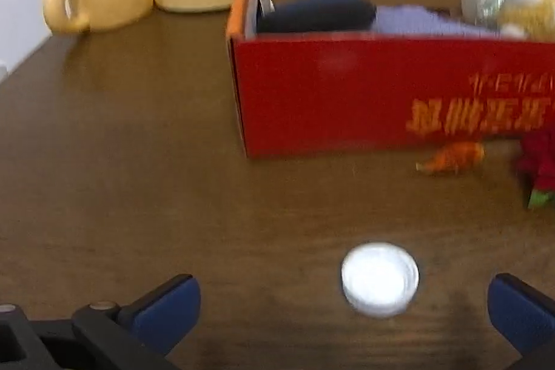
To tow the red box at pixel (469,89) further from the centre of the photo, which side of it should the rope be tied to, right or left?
right
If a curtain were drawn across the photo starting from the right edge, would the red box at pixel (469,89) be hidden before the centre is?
yes
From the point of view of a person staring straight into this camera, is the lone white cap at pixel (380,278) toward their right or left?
left
